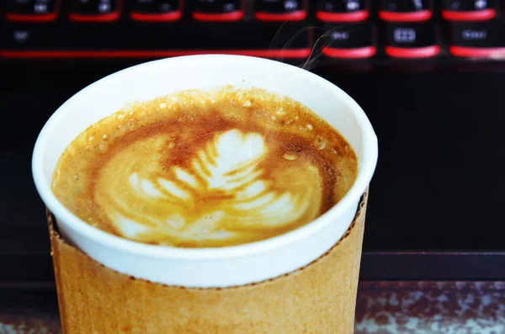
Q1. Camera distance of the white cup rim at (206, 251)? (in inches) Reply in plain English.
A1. The distance between the lens and the white cup rim at (206, 251) is 9.3 inches.

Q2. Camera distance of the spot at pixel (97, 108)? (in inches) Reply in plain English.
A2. The distance between the lens and the spot at pixel (97, 108) is 11.4 inches.

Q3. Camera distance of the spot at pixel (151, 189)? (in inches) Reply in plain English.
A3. The distance between the lens and the spot at pixel (151, 189) is 11.0 inches.

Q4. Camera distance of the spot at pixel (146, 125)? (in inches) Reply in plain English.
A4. The distance between the lens and the spot at pixel (146, 125) is 11.9 inches.

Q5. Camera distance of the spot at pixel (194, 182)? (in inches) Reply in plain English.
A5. The distance between the lens and the spot at pixel (194, 182) is 11.1 inches.

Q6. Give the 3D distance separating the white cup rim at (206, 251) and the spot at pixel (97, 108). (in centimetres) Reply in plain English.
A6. In the real scene, the white cup rim at (206, 251) and the spot at pixel (97, 108) are separated by 7.0 centimetres, point to point.

